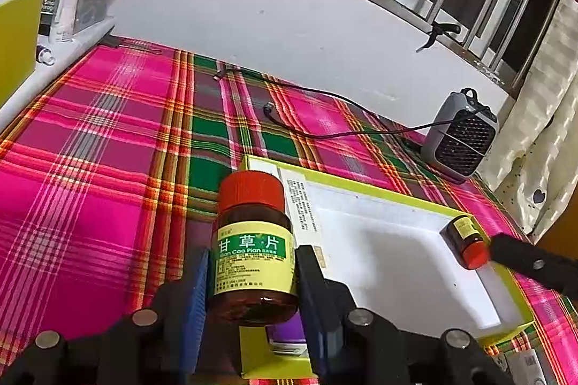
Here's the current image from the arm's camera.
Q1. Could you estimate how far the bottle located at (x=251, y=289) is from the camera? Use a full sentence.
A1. Looking through the camera, the bottle located at (x=251, y=289) is about 9.6 centimetres away.

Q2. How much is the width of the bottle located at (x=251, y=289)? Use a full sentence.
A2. Side to side, the width of the bottle located at (x=251, y=289) is about 2.8 centimetres.

